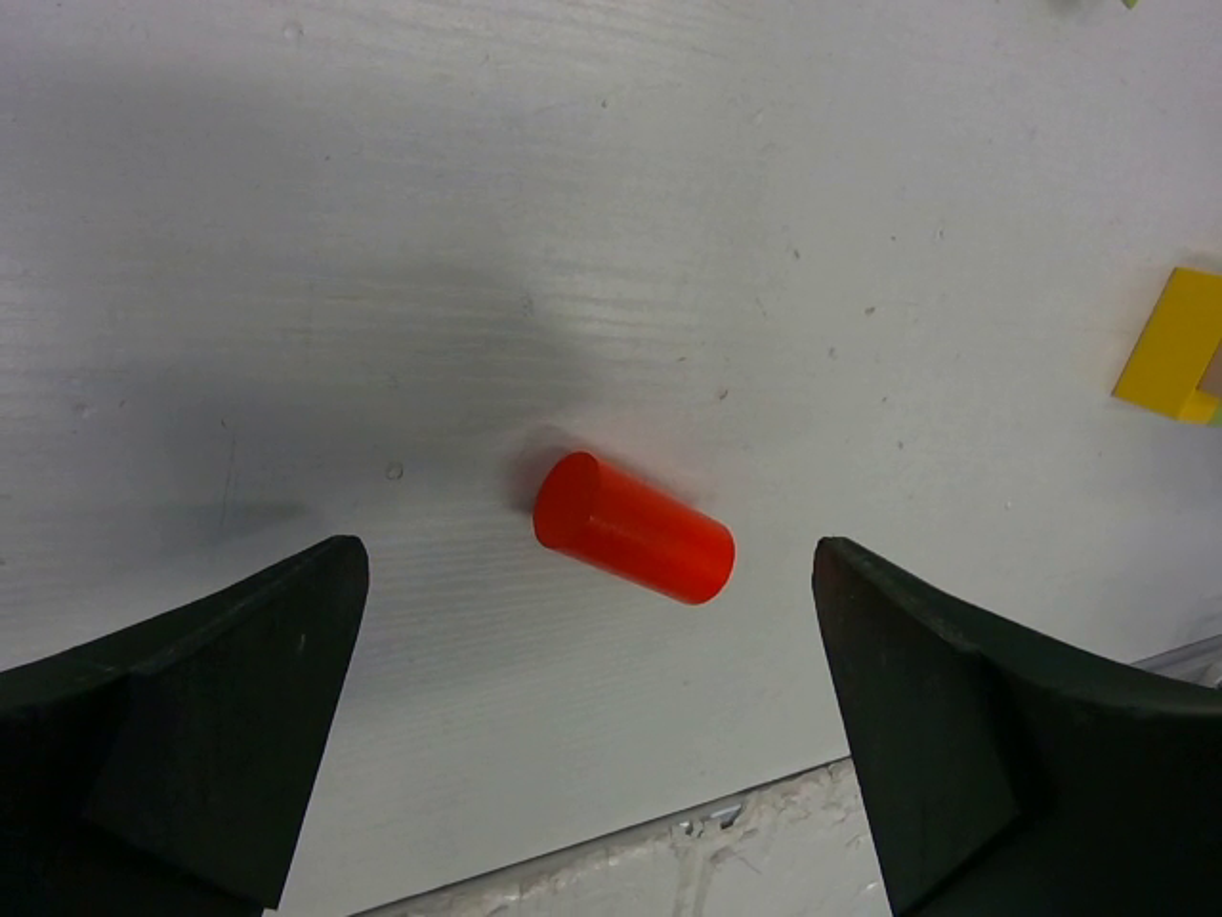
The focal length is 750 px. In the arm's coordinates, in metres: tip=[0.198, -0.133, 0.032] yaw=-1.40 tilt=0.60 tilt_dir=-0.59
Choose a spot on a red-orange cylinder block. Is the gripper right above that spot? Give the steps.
Red-orange cylinder block: at (600, 516)
Going straight down, the gripper lands at: (516, 503)
Offset right in the picture ≈ 0.013 m
Offset up in the picture ≈ 0.003 m
Picture right, in the arm's axes = (cos(yaw), sin(yaw)) = (cos(-1.40), sin(-1.40)) = (0.170, -0.985)
Picture up, in the arm's axes = (-sin(yaw), cos(yaw)) = (0.985, 0.170)
Move = offset right × picture right + offset up × picture up = 0.013 × (0.170, -0.985) + 0.003 × (0.985, 0.170) = (0.005, -0.012) m
Target = tip + move = (0.198, -0.133) + (0.005, -0.012) = (0.203, -0.145) m
Length of the move = √(0.005² + (-0.012)²) = 0.013 m
Lined up (within 0.02 m)? 0.013 < 0.02, so yes
